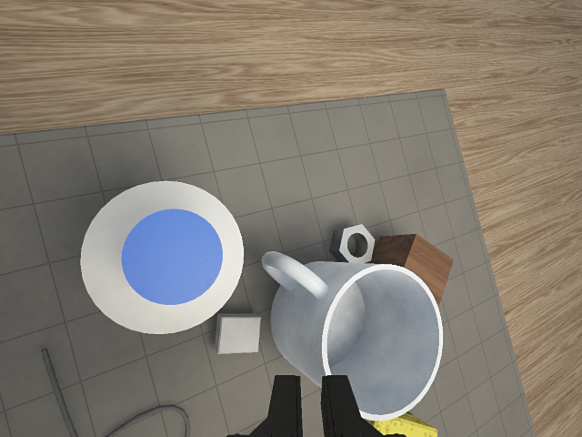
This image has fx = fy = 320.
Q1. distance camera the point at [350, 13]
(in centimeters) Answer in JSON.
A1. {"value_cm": 111}

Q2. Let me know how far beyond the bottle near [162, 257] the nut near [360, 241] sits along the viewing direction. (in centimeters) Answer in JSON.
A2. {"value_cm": 18}

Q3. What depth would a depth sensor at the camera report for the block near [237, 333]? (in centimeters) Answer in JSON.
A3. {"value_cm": 22}

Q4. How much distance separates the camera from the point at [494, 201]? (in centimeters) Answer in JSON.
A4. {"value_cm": 130}

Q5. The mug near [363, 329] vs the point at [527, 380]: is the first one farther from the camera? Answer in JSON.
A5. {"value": false}

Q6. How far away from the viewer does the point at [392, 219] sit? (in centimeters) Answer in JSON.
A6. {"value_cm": 30}

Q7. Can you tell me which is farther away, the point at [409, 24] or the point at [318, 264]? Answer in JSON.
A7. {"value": "point at [409, 24]"}

